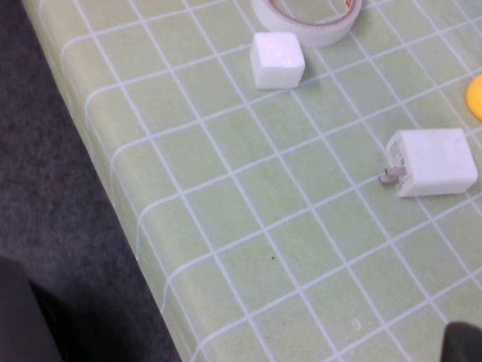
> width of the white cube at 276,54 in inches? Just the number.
1.6
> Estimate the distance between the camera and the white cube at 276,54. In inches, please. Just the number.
15.1
